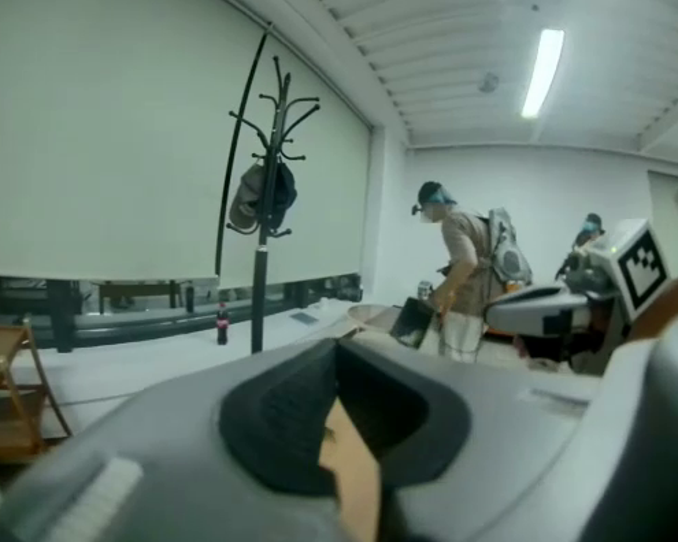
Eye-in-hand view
What's the range from the camera to the point at (217,267)?
[A] 1093 mm
[B] 2072 mm
=> [A] 1093 mm
How far back is the point at (349,305) relative to the point at (263,266), as seen by the camera?
[A] 2726 mm
[B] 1410 mm
=> [B] 1410 mm
Which object, the point at (412,251) or the point at (359,67), has more distance to the camera?
[A] the point at (359,67)
[B] the point at (412,251)
=> [B] the point at (412,251)
So how far away from us is the point at (254,97) in this picture?
[A] 1431 mm
[B] 986 mm
=> [B] 986 mm
